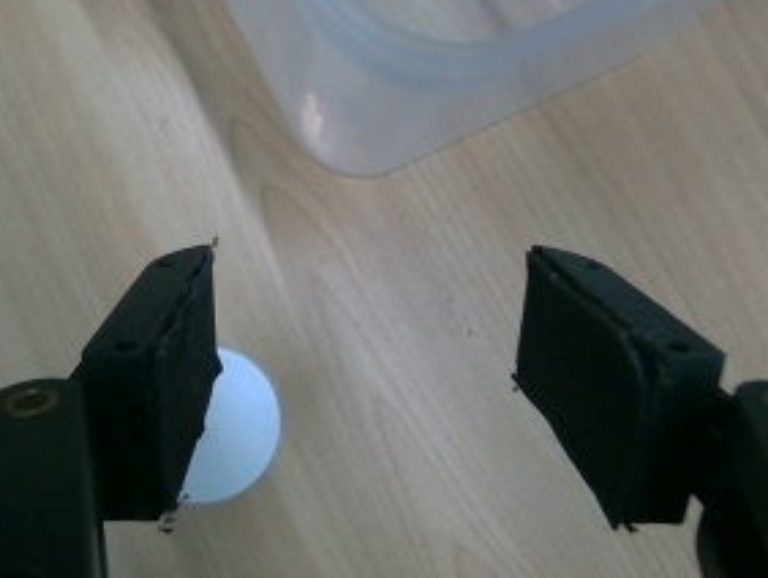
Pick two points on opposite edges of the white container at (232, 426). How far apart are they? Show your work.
Actual span ≈ 3.4 cm
Opposite edges: (221, 499), (257, 367)
Span in pixels = √((257 − 221)² + (499 − 367)²) = 137 px
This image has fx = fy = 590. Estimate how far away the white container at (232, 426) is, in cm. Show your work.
Depth = focal length × actual span ÷ span in pixels = 590 × 3.4 ÷ 137 = 14.6 cm
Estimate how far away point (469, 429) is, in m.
0.21
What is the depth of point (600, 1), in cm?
13.7
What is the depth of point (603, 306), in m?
0.08
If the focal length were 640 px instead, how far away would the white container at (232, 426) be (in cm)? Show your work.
Depth = focal length × actual span ÷ span in pixels = 640 × 3.4 ÷ 137 = 15.9 cm
